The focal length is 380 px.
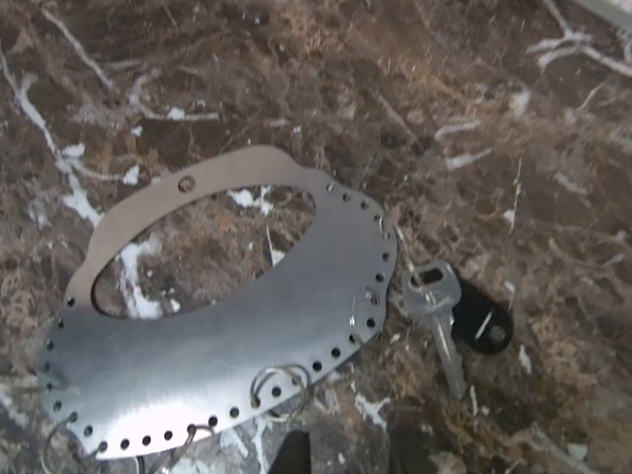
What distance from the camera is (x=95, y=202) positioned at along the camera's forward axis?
8.21 inches

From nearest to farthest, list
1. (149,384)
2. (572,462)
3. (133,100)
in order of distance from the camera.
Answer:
(572,462) → (149,384) → (133,100)

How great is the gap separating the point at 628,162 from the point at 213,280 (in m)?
0.205

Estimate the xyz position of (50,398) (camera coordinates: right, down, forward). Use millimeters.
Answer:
(-119, 68, 182)

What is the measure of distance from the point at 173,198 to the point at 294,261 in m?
0.072

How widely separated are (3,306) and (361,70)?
0.700 feet

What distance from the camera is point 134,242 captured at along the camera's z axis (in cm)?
19.8

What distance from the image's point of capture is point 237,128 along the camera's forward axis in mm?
206

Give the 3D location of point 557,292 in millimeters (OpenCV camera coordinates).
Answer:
(106, 23, 156)

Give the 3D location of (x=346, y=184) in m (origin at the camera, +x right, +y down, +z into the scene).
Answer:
(0.016, -0.024, 0.187)

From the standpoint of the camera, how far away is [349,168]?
18.9 centimetres

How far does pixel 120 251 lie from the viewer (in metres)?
0.198

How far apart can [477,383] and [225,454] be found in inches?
4.32

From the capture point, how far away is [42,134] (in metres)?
0.227

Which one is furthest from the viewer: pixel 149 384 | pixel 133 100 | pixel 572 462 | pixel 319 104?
pixel 133 100

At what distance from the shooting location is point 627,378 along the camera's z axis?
5.59 inches

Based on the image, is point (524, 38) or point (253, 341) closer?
point (253, 341)

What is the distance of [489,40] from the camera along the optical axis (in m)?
0.195

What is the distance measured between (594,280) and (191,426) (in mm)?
184

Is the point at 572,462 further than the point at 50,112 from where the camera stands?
No

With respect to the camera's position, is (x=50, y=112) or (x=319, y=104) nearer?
(x=319, y=104)

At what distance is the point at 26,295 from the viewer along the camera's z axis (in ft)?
0.657

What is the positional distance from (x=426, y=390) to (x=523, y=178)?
10.3cm
